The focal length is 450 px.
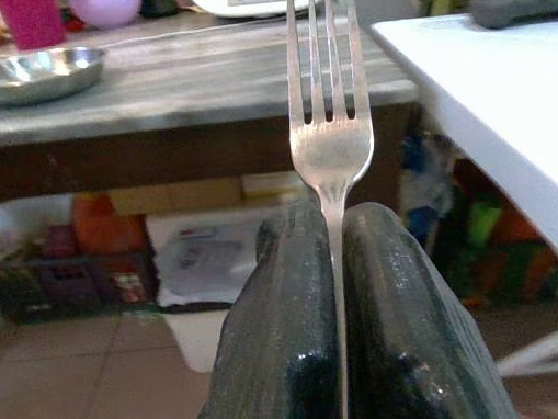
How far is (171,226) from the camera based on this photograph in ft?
3.425

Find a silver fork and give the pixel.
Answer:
(327, 101)

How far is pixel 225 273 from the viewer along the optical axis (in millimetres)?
919

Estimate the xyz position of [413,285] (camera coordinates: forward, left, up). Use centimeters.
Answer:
(6.7, -2.0, -1.1)

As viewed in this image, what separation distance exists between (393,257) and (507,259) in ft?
3.348

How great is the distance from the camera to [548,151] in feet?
0.925

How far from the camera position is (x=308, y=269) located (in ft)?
0.232

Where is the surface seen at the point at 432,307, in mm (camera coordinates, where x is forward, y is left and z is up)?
(64, -22, -14)

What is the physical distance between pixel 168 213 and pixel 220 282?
0.253 meters

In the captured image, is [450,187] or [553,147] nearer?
[553,147]

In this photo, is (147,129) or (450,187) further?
(450,187)

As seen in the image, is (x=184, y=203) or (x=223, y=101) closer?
(x=223, y=101)

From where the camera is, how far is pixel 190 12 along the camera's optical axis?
943 mm

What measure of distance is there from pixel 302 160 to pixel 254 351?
0.216ft

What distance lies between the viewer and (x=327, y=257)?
77 millimetres

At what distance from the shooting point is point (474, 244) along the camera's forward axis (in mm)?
954

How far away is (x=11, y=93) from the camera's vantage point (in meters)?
0.475
